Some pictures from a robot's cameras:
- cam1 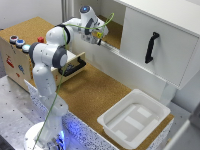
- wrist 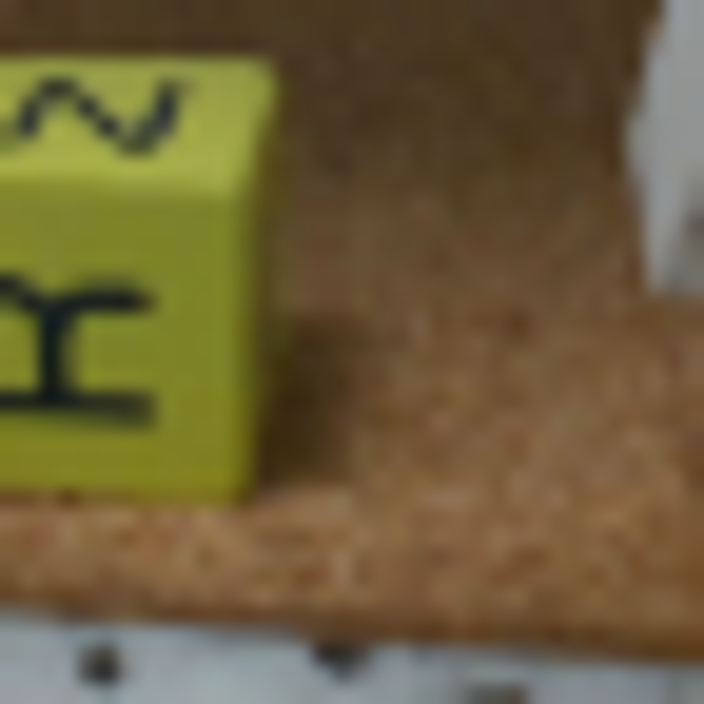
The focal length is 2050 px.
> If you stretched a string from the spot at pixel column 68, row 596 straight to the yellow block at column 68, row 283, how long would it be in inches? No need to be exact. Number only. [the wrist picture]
1
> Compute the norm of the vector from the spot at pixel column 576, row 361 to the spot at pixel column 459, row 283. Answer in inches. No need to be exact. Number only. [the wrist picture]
1
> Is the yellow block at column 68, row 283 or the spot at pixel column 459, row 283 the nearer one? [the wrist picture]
yellow block at column 68, row 283
